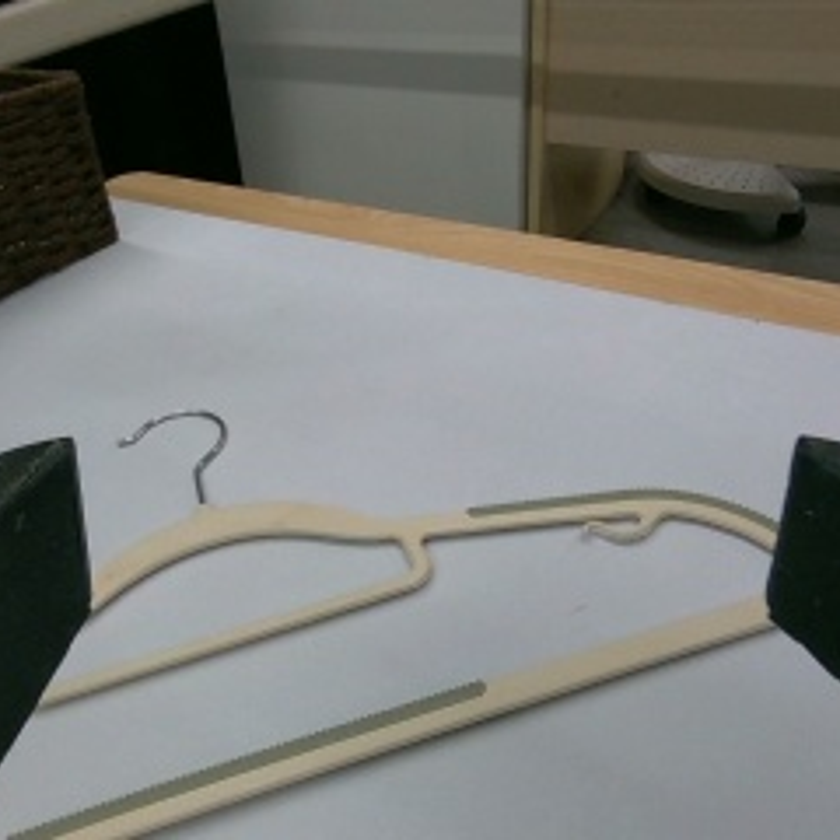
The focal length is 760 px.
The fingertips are 145 mm off the table.
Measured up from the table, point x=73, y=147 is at 76 mm.
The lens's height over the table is 218 mm.
